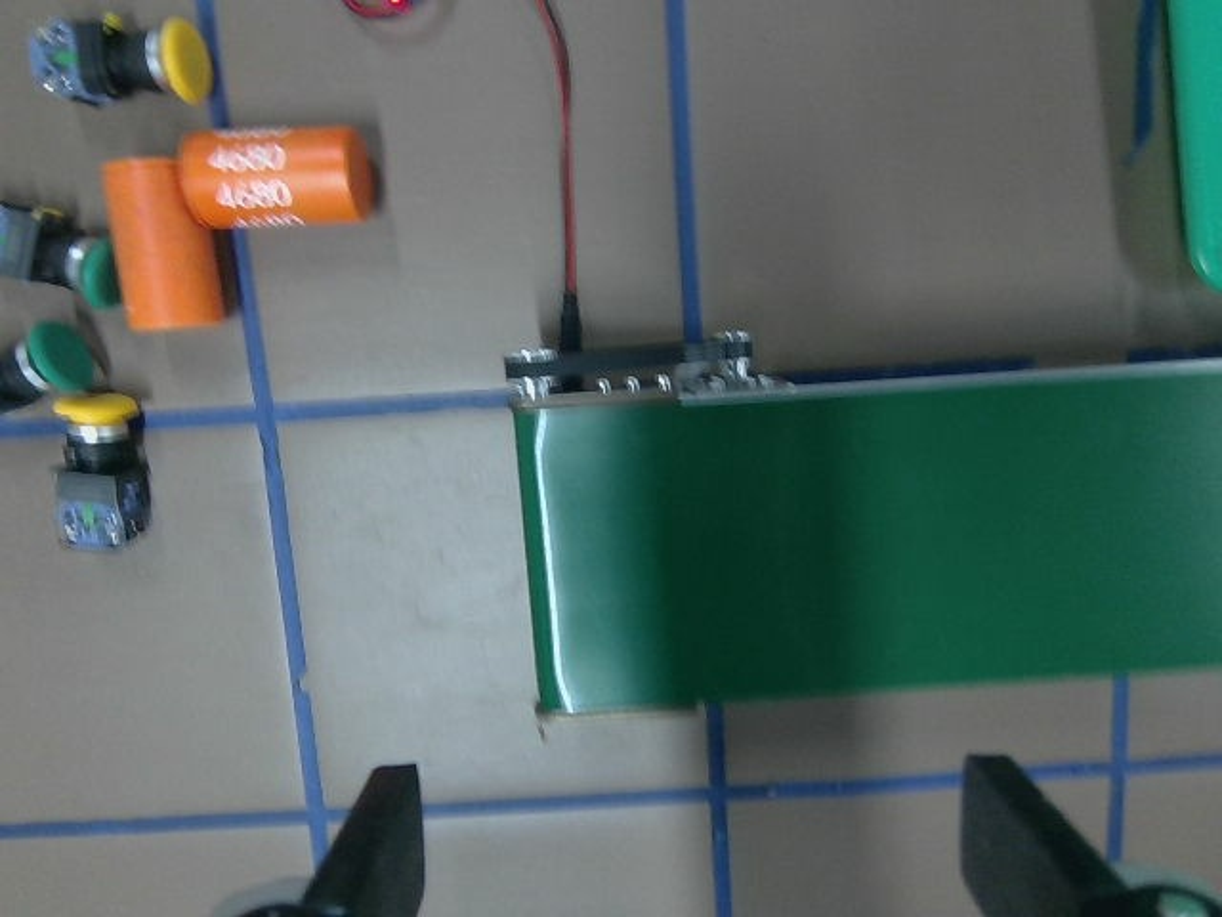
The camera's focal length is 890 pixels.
How far does the orange cylinder at pixel (260, 176) extend at its longest?
=> 8.6 cm
I need the width of the orange cylinder at pixel (260, 176).
=> 4.3 cm
What's the camera depth reading for the yellow button at pixel (111, 409)?
=> 44.4 cm
